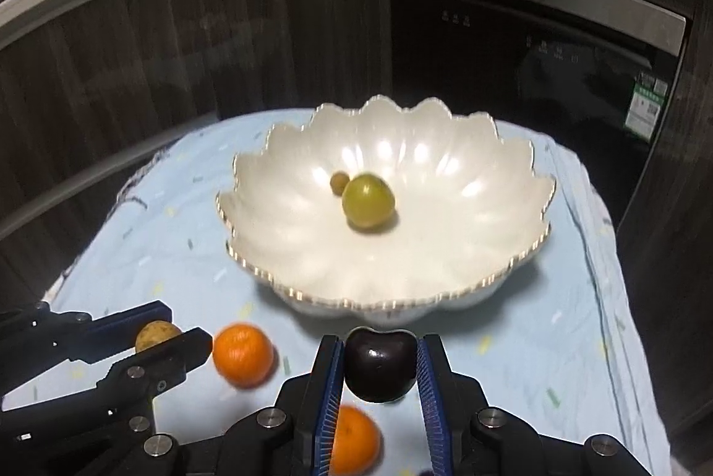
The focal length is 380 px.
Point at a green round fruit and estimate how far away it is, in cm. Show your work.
Location: (368, 200)
Endpoints: (353, 178), (381, 224)
Apparent size = √((381 - 353)² + (224 - 178)²) = 54 px
True size ≈ 4.7 cm
Distance = focal length · true size / apparent size = 380 · 4.7 / 54 = 33.1 cm
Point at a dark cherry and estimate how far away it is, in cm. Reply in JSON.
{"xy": [379, 362], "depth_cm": 12.0}
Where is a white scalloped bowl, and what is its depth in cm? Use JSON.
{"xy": [472, 203], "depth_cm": 36.4}
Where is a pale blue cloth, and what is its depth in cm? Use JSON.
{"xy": [554, 348], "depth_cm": 25.6}
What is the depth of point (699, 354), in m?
0.410
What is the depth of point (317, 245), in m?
0.340
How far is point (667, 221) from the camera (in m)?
0.407
